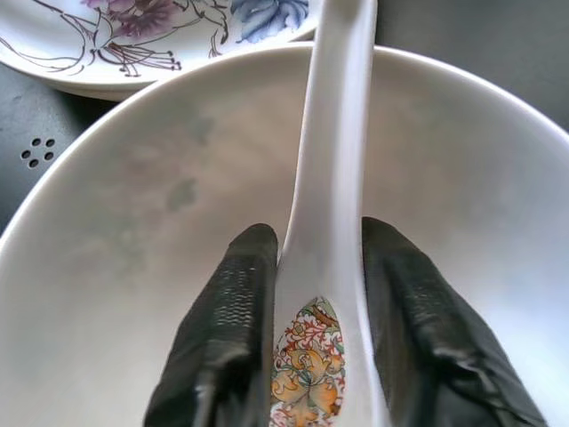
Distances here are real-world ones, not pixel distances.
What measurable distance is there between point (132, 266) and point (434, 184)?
99 mm

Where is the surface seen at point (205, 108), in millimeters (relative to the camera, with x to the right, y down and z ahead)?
(-23, -30, 106)

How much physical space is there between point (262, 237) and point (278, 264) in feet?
0.04

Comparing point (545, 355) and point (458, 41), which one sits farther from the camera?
point (458, 41)

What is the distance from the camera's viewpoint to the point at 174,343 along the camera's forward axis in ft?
0.20

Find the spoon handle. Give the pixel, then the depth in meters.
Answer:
(329, 178), 0.094 meters

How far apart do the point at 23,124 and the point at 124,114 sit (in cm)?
10.5

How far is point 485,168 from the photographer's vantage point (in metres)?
0.10

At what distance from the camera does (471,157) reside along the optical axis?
103 millimetres

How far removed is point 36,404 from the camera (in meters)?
0.10

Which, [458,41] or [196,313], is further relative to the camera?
[458,41]

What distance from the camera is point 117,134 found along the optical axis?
102mm

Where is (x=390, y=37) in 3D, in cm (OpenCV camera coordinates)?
(4.9, -8.0, 16.8)

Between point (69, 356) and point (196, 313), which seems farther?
point (69, 356)

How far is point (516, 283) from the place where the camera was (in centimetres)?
10.3

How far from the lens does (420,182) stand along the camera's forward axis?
11.1 cm

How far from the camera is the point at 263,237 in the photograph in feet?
0.30
